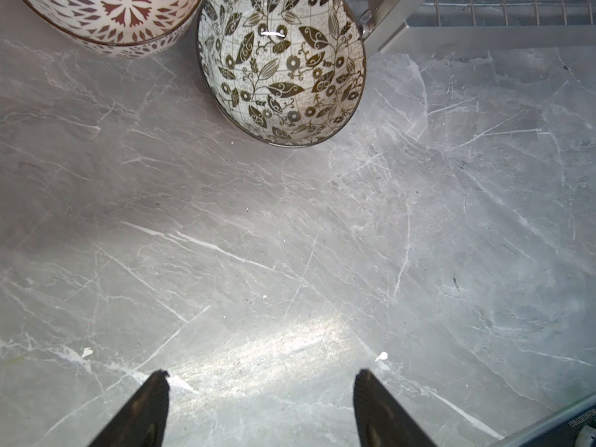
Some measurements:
Query: Determine the lateral and vertical displacement of the end effector required to align it with the white lattice bowl near (127, 17) in the end effector's frame. Report lengths in mm. No need to be exact.
Result: Left 97 millimeters, up 122 millimeters
Query: how far do I still have to push forward to be even with the leaf-patterned bowl near (279, 43)
Report lengths in mm. No need to be exact.
Result: 204 millimeters
Query: Is it a move to the right to line the TCP up with the leaf-patterned bowl near (279, 43)?
Result: Yes
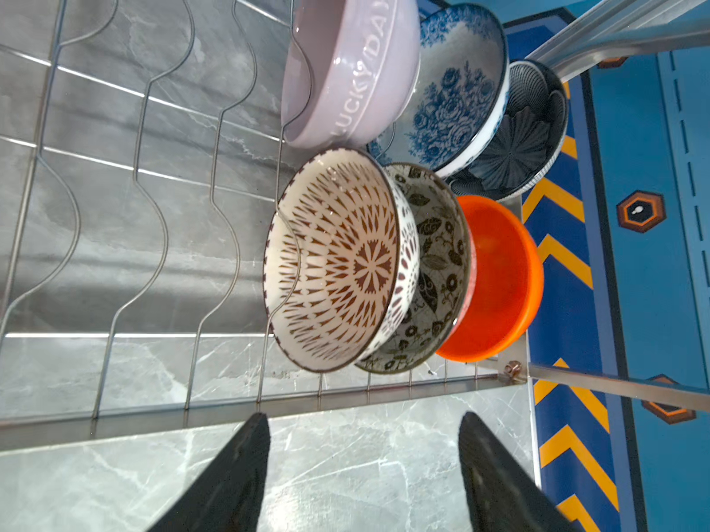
Query: Determine the lateral and vertical displacement of the end effector required to align it with the pale lilac bowl near (357, 37) in the end effector's frame. Report lengths in mm. No need to be exact.
Result: Left 5 millimeters, up 111 millimeters
Query: how far do I still have to push forward to be even with the orange bowl near (508, 285)
Report lengths in mm. No need to be exact.
Result: 122 millimeters
Query: Is it a move to the right to line the TCP up with the orange bowl near (508, 285)?
Result: Yes
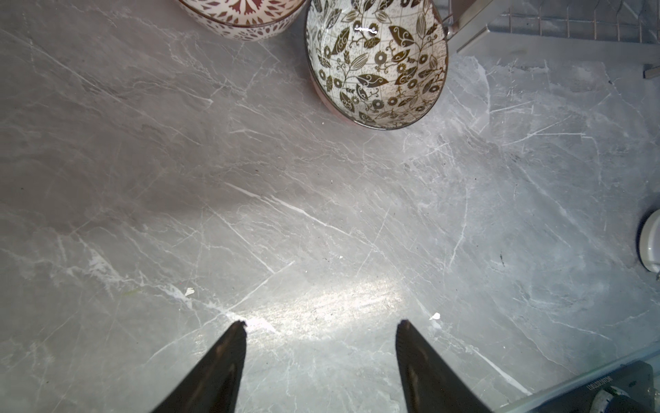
Query: Determine the lateral and vertical displacement of the end effector required to align it with the leaf-patterned bowl near (376, 43) in the end effector's frame. Report lengths in mm. No need to be exact.
Result: Right 51 millimeters, up 114 millimeters
Query: how far do I still have to push forward to be even with the leaf-patterned bowl near (376, 43)
Report lengths in mm. No need to be exact.
Result: 193 millimeters
